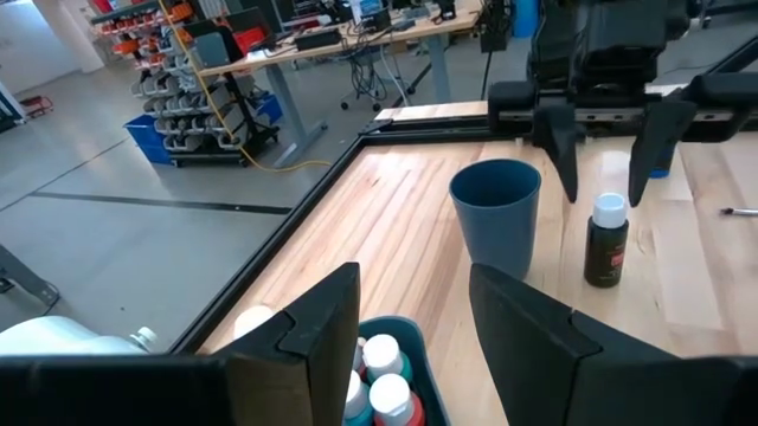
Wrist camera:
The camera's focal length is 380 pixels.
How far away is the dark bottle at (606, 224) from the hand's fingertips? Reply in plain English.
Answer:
Looks like 31.7 cm.
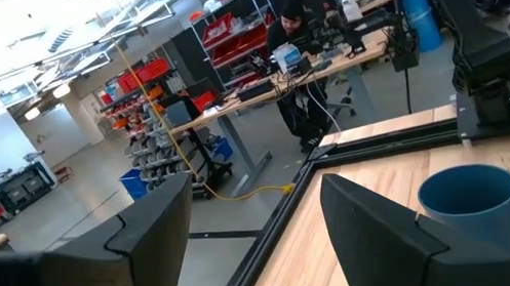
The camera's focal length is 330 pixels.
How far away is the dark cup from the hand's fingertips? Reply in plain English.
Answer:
Looks like 37.8 cm.
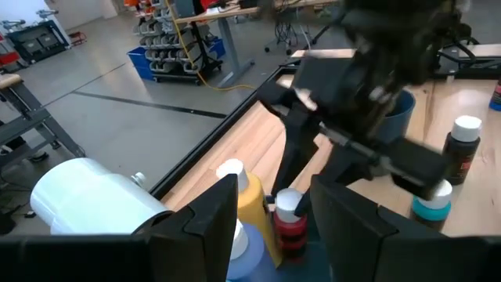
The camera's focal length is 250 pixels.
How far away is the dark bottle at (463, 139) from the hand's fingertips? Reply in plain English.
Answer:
Looks like 33.5 cm.
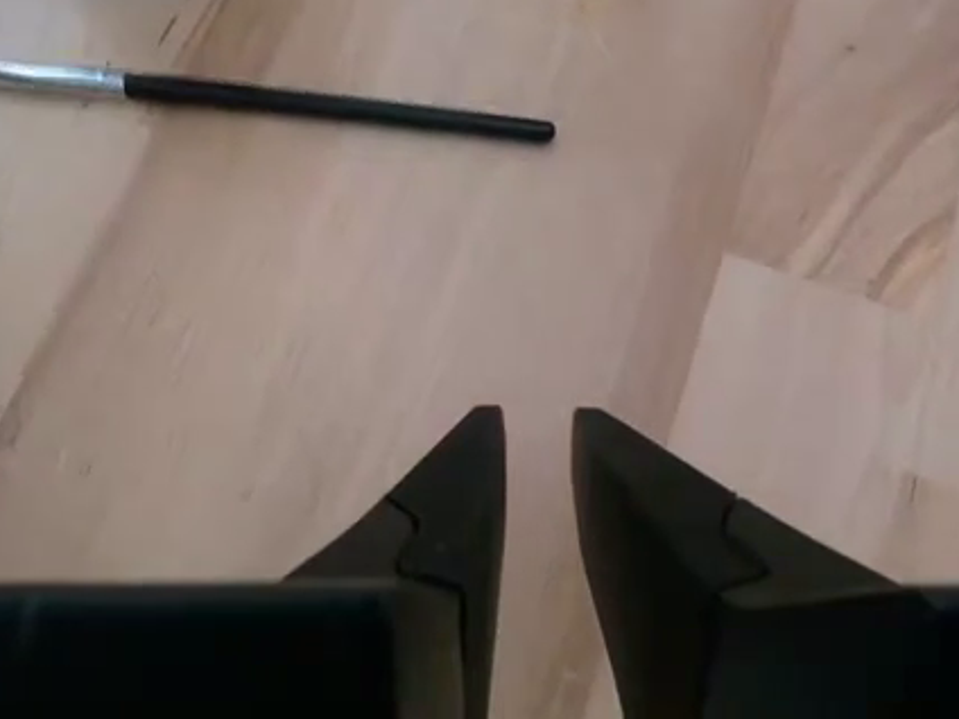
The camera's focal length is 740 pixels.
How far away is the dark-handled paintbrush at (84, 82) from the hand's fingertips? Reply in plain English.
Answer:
Looks like 15.3 cm.
